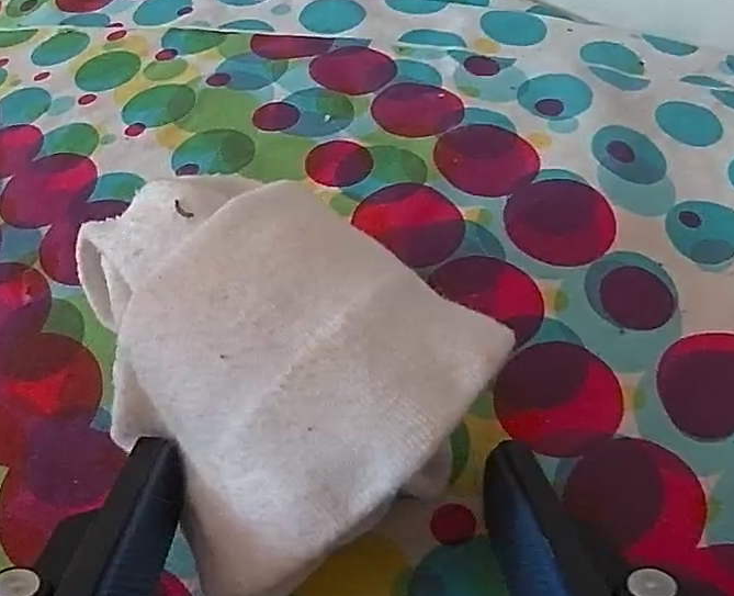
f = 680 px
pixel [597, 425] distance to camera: 13.5 cm.
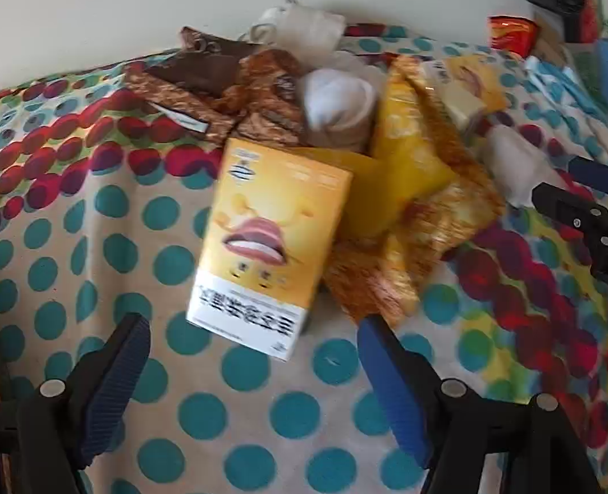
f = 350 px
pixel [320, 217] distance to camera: 13.7 cm.
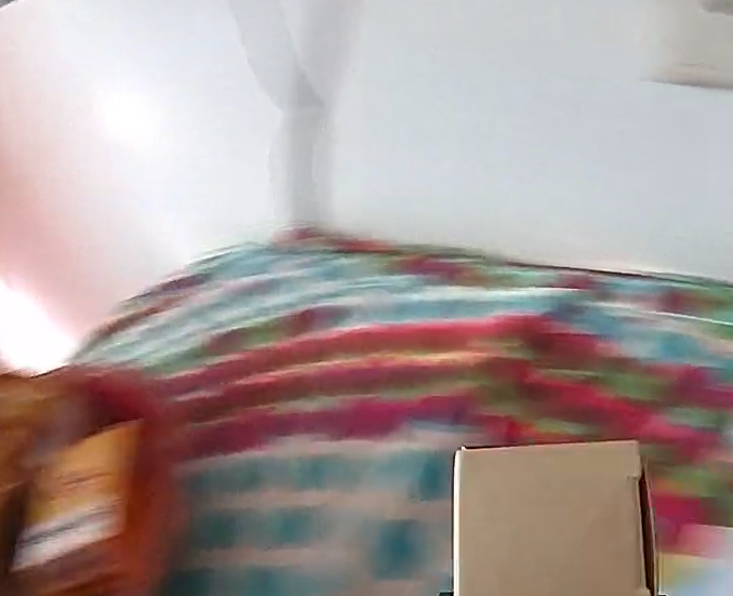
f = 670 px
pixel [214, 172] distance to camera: 58.1 cm.
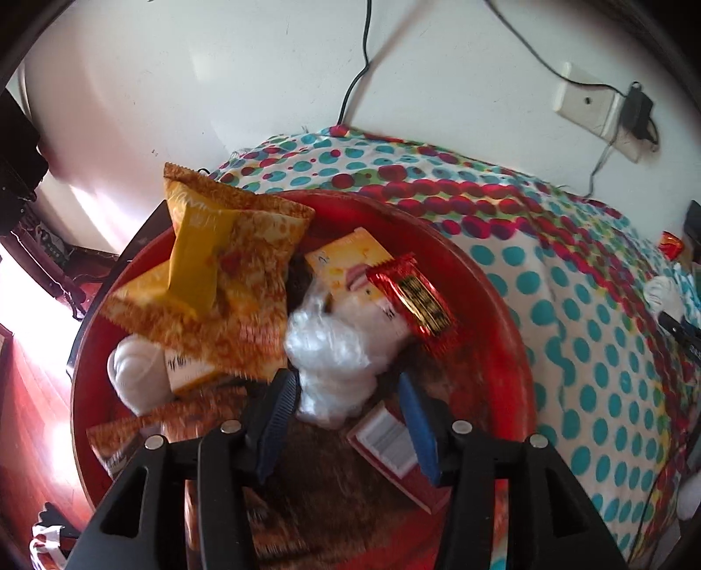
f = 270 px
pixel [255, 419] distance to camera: 7.7 cm.
